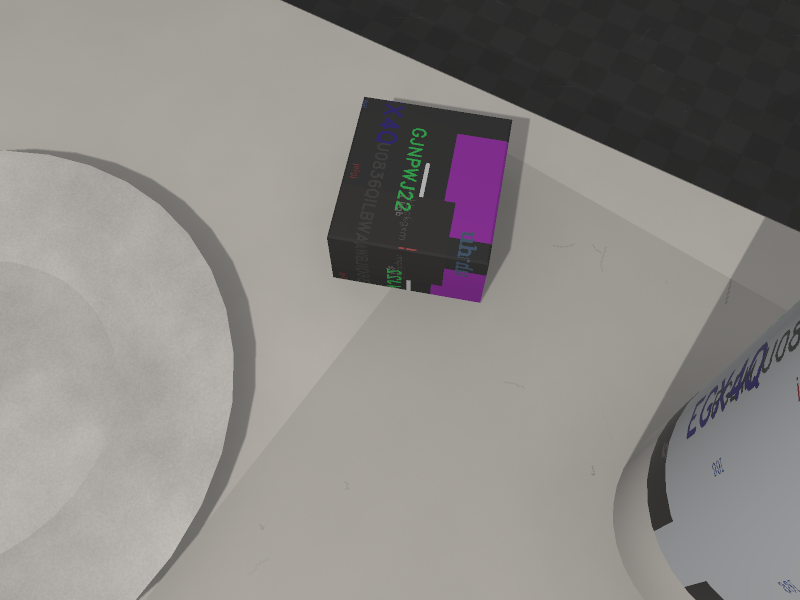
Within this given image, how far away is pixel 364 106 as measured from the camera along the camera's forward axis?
0.974ft

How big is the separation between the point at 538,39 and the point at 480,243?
1.060 m

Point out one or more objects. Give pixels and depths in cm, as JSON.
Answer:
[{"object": "box", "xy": [419, 199], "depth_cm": 27.9}]

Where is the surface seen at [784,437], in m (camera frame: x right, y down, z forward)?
(0.072, 0.026, 0.147)

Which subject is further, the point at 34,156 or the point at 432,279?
the point at 34,156

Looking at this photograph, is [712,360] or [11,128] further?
[11,128]

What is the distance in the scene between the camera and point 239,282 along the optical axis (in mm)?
302

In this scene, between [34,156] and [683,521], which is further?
[34,156]

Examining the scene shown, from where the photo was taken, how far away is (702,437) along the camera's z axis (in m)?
0.189

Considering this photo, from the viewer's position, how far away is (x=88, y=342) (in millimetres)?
286

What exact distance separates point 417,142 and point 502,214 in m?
0.049

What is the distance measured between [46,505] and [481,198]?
7.13 inches

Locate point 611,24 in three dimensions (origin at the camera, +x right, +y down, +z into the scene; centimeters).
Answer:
(33.7, -44.0, 125.3)

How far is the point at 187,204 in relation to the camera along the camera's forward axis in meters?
0.316

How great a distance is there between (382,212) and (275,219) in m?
0.057

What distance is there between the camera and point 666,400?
0.925 feet

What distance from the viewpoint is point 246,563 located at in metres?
0.258

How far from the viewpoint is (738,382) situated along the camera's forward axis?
17.4 centimetres
